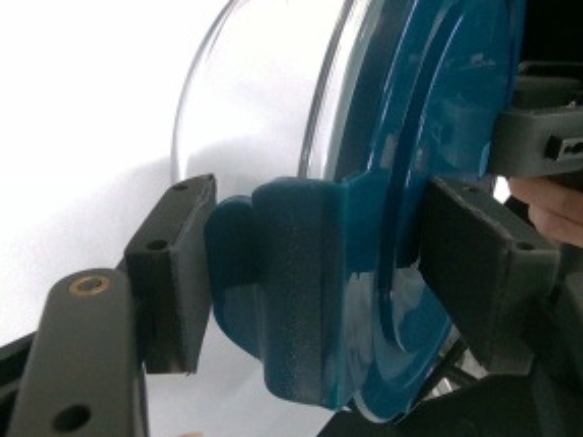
Find the distance between point (149,238) and the camera.

8.3 cm.

Please tell me the depth of point (317,324) as seen from the camera.

9.5 cm.

Which of point (153,53) and point (33,173) is the camera farther from?

Point (153,53).

I need to know: is point (405,391) over 40 cm from the camera? True or false?

False.

